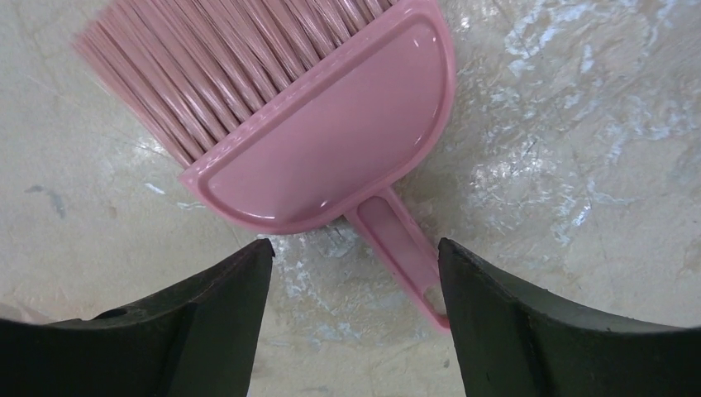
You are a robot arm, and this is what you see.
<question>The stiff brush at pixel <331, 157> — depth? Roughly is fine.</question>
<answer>15 cm</answer>
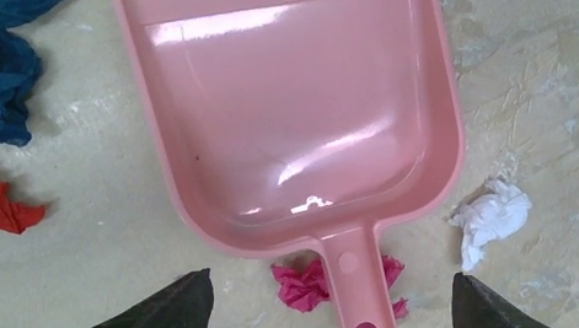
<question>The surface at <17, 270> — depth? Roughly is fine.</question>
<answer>27 cm</answer>
